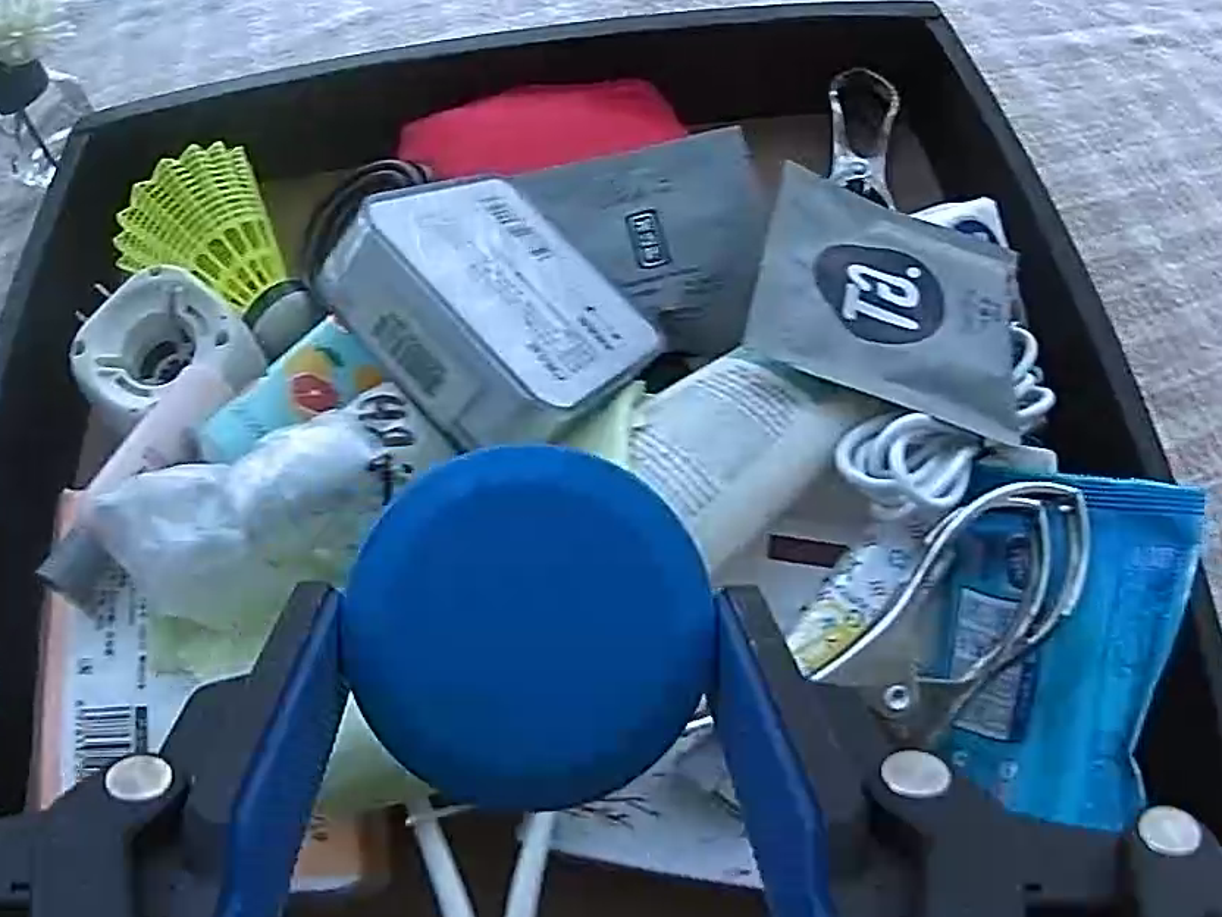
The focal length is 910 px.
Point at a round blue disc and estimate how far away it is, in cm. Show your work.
Pixel: (526, 606)
Endpoints: (397, 759), (657, 498)
Span in pixels = √((657 - 397)² + (759 - 498)²) = 368 px
True span ≈ 4.7 cm
Distance from the camera = focal length × true span / span in pixels = 910 × 4.7 / 368 = 11.6 cm
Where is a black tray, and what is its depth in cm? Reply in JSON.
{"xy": [746, 62], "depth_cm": 32.0}
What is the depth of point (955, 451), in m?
0.20
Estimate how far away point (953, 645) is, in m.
0.18
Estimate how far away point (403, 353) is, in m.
0.20
